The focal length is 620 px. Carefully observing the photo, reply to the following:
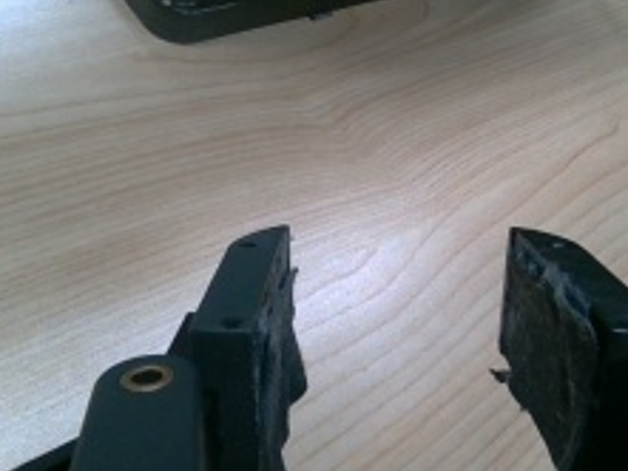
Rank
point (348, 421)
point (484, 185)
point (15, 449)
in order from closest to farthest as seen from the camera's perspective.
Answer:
point (15, 449) → point (348, 421) → point (484, 185)

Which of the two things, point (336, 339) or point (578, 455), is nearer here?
point (578, 455)

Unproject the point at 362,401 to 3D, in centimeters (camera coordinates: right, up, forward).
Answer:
(1.3, -4.6, 16.7)

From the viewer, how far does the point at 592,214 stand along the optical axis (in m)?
0.241

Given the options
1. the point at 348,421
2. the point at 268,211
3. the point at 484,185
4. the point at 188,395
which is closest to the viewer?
the point at 188,395

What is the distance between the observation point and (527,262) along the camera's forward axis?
9.5cm

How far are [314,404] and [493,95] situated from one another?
0.535ft

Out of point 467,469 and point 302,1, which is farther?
point 302,1

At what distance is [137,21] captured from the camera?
217 millimetres

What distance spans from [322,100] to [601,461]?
0.564 feet

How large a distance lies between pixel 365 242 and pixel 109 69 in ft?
0.322

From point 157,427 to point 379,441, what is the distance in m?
0.110

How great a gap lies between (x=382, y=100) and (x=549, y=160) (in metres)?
0.075

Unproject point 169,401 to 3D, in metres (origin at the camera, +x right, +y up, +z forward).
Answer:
(-0.016, -0.018, 0.067)

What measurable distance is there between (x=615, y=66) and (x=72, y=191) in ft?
0.875

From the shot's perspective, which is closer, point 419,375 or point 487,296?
point 419,375

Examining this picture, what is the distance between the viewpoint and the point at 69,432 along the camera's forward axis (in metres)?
0.140

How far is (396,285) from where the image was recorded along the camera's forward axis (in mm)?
191

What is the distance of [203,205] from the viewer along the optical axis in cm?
18.5

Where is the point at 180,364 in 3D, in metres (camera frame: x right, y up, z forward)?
(-0.016, -0.015, 0.074)

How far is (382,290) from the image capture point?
0.189 metres

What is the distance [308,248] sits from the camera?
189 millimetres

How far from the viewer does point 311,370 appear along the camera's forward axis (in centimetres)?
16.7
